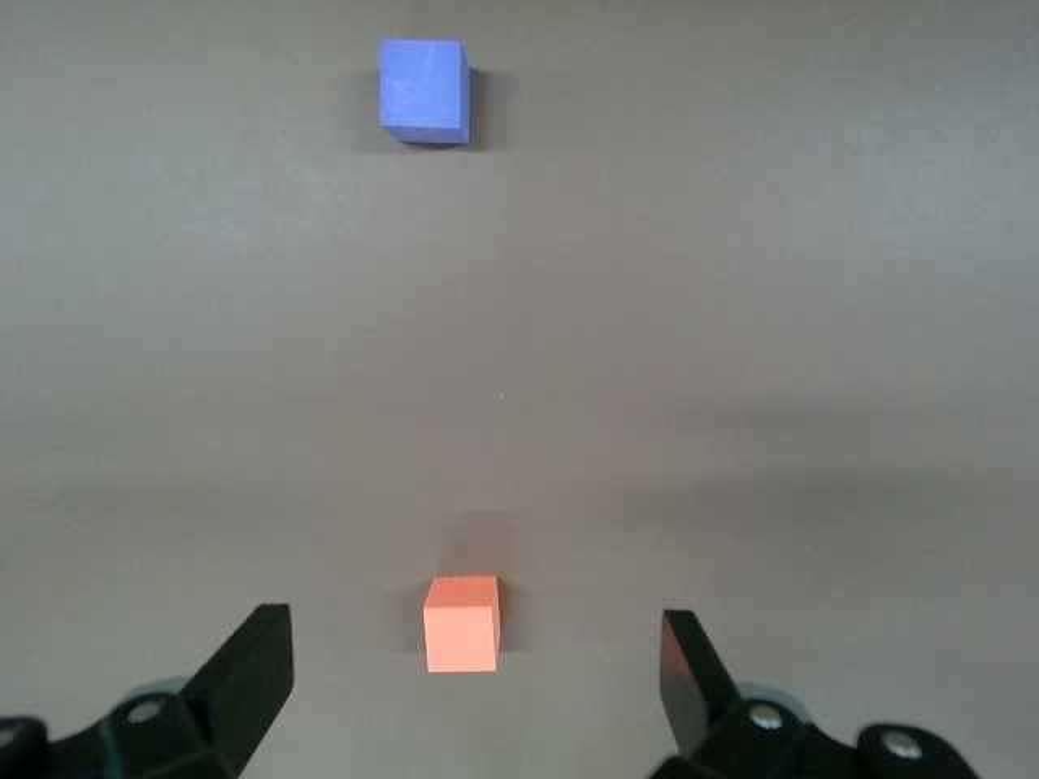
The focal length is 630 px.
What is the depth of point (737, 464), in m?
0.577
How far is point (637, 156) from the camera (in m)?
0.527
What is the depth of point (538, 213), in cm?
53.7
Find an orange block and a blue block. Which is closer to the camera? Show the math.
Orange block: pixel (460, 612), depth ~ 55.0 cm
Blue block: pixel (424, 73), depth ~ 45.9 cm
Compare the depths: 45.9 < 55.0
Answer: blue block
